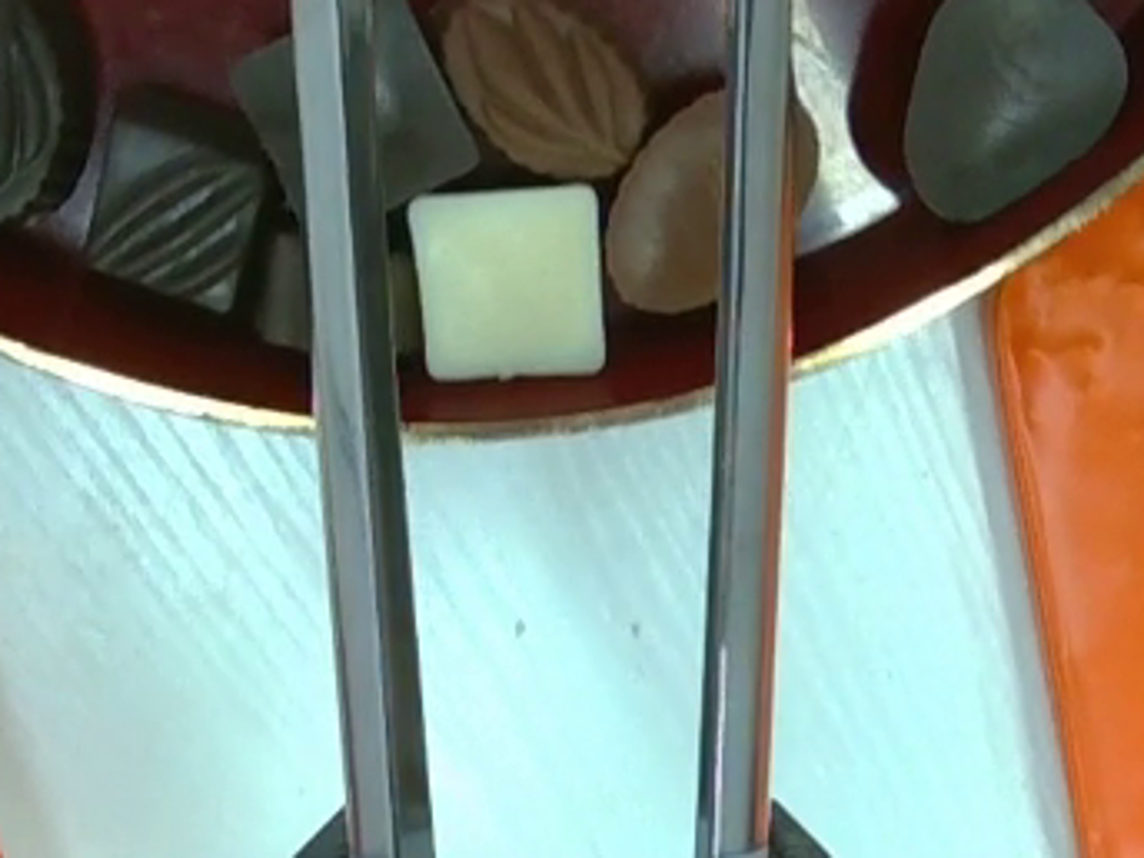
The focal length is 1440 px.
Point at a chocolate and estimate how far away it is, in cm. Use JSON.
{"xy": [1025, 64], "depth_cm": 20.4}
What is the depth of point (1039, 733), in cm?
27.5
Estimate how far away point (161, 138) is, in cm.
20.2
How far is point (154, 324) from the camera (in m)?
0.212
